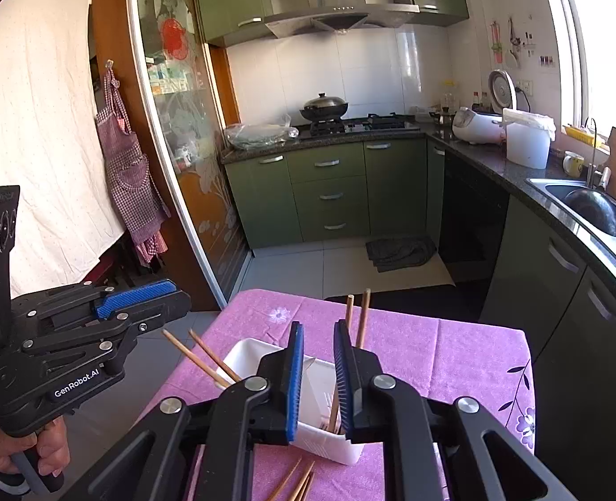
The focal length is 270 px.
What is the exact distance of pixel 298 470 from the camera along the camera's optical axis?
0.863 ft

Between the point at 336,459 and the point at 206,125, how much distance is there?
1718 mm

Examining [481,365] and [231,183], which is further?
[231,183]

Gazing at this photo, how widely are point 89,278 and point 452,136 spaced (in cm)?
234.6

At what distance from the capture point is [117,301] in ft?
0.472

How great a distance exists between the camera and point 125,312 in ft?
0.414

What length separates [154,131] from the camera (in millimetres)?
964

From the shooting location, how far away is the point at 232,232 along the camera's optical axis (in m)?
1.766

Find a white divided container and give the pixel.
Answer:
(330, 448)

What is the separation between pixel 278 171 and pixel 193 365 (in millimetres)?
1400

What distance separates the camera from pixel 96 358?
3.39 inches

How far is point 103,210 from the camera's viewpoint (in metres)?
1.001

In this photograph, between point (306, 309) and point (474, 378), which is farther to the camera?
point (306, 309)

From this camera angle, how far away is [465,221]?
1127mm

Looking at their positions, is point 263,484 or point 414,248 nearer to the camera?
point 263,484

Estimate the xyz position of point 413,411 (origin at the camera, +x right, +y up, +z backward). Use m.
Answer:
(0.029, -0.043, -0.061)

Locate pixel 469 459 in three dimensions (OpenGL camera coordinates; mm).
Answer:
(39, -51, -43)

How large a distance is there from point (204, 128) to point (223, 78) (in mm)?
578
